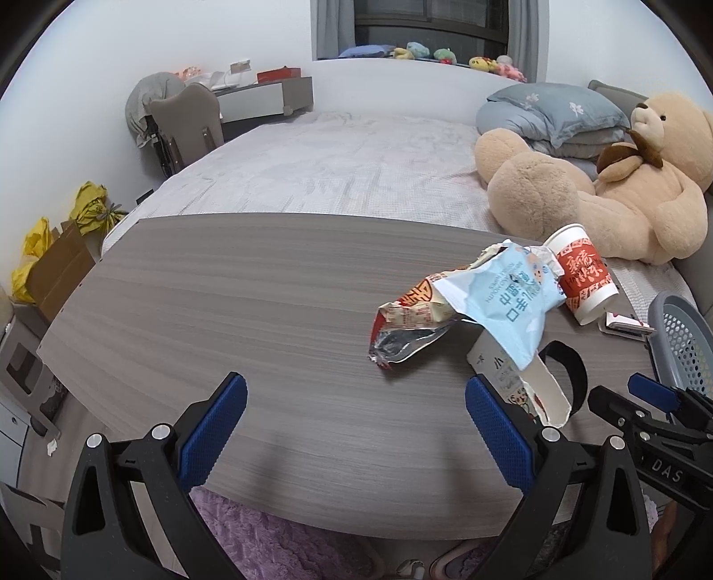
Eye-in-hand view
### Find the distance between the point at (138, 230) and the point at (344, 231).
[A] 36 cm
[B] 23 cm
A

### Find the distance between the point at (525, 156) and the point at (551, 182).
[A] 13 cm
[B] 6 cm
B

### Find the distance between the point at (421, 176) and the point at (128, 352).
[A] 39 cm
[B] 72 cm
B

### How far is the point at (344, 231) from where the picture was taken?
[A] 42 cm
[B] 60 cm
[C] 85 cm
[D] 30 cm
D

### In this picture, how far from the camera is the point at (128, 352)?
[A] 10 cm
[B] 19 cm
B

